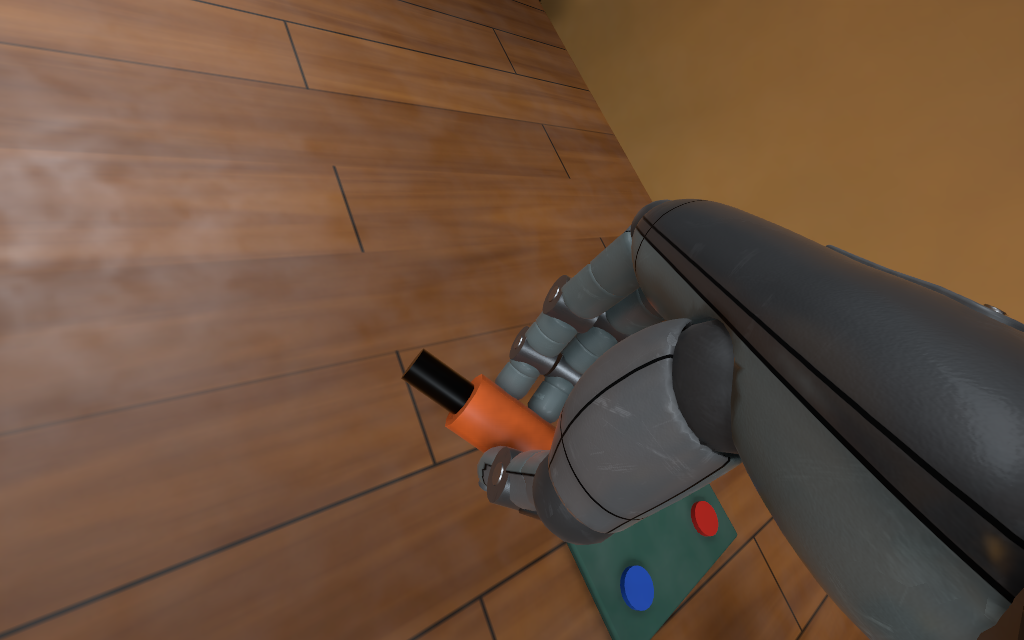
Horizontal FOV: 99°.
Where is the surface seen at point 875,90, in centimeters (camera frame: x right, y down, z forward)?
(48.7, -30.8, 59.5)

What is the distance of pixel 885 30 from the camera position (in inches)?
22.75

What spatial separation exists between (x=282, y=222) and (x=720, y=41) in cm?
76.3

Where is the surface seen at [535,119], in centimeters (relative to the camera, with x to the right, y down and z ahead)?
(3.1, -26.6, 58.9)

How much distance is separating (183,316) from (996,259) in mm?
831

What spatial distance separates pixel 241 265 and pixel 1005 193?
80.2 centimetres

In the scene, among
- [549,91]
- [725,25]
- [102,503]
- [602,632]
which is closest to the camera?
[102,503]

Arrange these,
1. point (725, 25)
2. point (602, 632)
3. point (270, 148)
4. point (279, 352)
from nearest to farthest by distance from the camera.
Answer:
point (279, 352) → point (602, 632) → point (270, 148) → point (725, 25)

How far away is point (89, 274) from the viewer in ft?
0.872

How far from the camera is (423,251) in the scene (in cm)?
39.9

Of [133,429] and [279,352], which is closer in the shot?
[133,429]

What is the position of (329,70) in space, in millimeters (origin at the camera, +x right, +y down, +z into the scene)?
(-181, -247, 440)

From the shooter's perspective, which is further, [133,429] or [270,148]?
[270,148]

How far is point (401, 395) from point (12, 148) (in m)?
0.285

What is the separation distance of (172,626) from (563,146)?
58.7cm

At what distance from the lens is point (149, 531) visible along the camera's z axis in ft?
0.754

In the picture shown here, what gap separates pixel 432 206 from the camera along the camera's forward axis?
42.8 centimetres

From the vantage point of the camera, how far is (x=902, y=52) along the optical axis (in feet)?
1.865

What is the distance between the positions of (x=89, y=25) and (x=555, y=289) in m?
0.425

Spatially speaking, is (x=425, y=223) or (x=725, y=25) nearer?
(x=425, y=223)

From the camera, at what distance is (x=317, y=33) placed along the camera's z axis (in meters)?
0.455

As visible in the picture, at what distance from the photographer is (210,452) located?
10.12 inches

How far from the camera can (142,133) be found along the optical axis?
319mm
